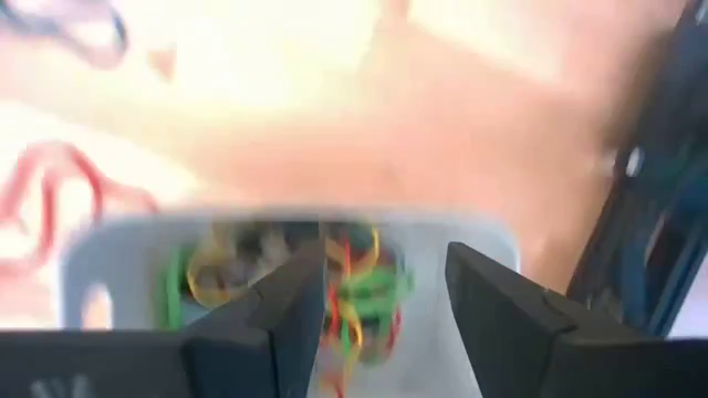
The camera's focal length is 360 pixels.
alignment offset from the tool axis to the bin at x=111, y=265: left by 122 millimetres, down by 32 millimetres
